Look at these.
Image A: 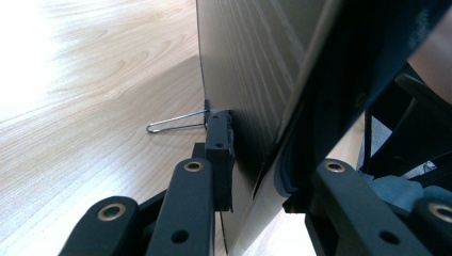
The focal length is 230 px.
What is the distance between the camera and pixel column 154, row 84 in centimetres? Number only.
30.7
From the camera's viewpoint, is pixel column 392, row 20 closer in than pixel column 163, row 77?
Yes.
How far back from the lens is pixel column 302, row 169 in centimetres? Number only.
6.5
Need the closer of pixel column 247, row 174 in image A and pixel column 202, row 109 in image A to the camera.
pixel column 247, row 174 in image A
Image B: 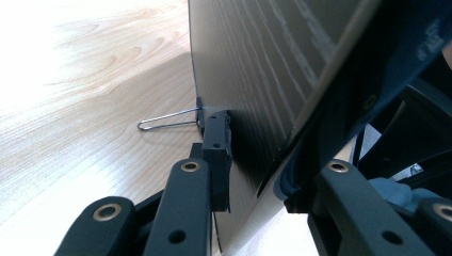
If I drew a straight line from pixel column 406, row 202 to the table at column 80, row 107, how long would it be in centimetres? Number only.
41.8
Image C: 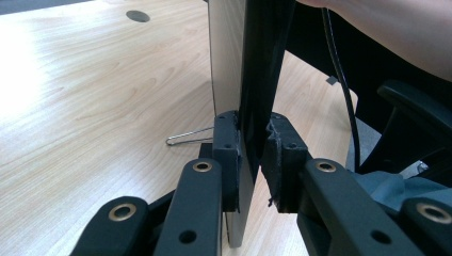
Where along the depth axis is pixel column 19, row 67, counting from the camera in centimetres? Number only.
31.5
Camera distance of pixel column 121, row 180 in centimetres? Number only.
26.2
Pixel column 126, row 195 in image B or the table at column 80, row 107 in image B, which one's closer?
pixel column 126, row 195 in image B
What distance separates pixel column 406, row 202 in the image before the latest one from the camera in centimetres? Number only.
30.5
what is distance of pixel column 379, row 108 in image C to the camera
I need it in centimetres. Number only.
120.3
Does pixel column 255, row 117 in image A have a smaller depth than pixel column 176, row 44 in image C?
Yes.
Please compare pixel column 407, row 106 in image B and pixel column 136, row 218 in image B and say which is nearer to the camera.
pixel column 136, row 218 in image B
